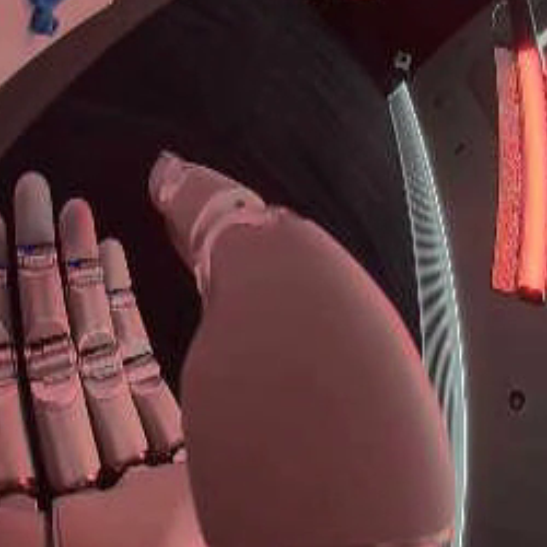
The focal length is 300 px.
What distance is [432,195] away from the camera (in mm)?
1940

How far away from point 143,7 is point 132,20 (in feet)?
0.116

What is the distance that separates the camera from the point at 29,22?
158mm

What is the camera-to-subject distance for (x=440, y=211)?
1842 millimetres

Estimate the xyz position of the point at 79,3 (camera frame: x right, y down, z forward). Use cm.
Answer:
(-18.8, -23.8, 21.7)

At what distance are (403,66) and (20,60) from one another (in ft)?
11.242

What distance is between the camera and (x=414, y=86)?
2.644m

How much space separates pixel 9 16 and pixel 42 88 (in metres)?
0.137

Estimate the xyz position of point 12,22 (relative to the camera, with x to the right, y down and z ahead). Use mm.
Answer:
(-190, -165, 137)

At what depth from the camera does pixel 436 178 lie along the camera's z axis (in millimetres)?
1993

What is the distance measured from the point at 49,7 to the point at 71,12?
0.069 meters

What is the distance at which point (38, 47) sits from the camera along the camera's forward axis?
7.41 inches

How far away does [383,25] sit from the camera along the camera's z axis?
2.517m

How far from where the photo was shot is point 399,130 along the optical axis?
253.7 cm

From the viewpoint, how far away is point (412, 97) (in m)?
2.602

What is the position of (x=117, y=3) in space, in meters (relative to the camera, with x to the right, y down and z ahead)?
(-0.200, -0.315, 0.312)

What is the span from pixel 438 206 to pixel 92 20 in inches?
81.90
